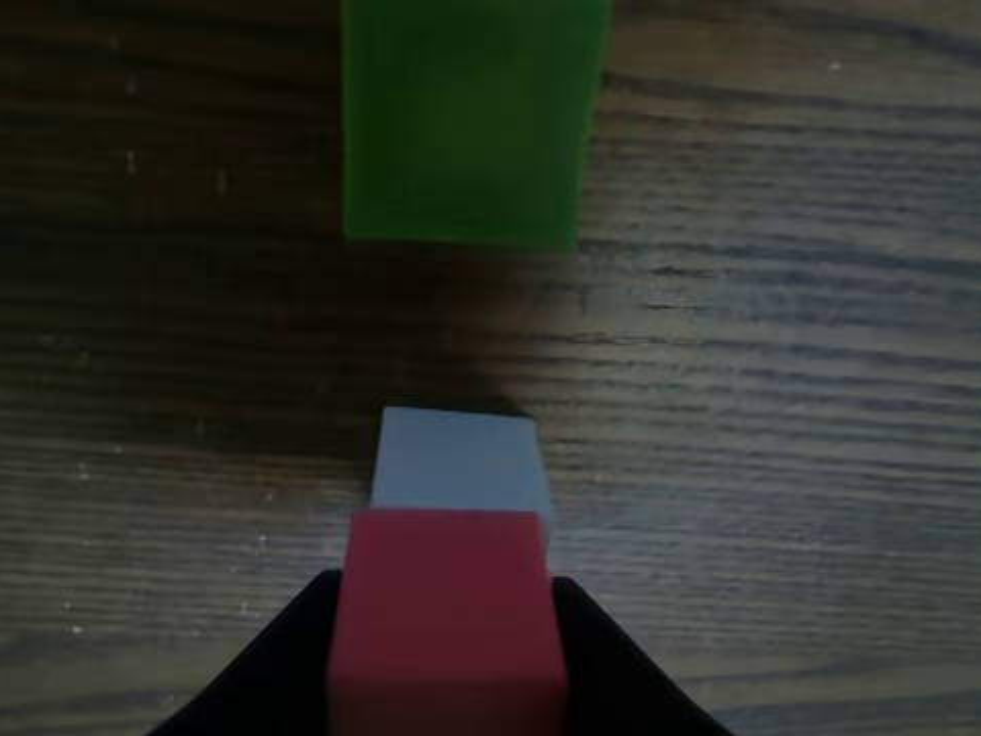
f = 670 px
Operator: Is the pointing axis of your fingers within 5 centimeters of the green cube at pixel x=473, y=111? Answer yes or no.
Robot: no
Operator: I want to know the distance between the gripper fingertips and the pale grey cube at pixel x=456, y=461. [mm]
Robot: 23
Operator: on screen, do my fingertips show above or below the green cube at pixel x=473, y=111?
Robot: below
